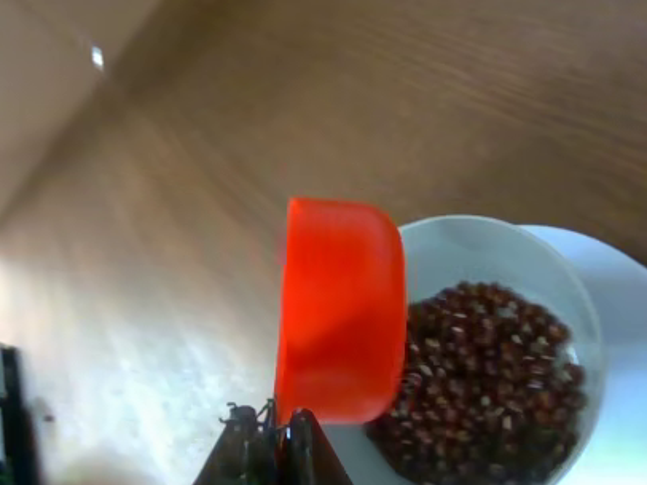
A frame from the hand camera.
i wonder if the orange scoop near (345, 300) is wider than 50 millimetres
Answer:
No
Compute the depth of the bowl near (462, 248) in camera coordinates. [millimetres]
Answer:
224 millimetres
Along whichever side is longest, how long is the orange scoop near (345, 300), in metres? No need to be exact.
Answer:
0.05 metres
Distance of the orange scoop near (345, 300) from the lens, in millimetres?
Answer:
104 millimetres
